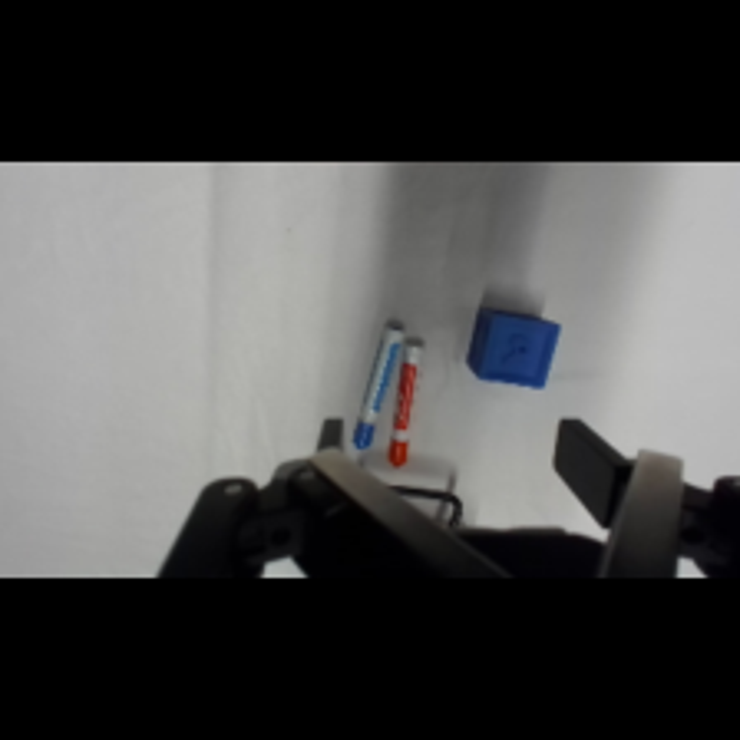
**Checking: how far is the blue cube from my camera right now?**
31.7 cm.

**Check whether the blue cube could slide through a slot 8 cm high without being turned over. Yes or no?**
Yes.

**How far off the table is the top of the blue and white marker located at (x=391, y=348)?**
1.6 cm.

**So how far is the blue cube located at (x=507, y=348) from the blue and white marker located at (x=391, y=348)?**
10.0 cm.

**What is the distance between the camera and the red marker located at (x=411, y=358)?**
36.4 cm.

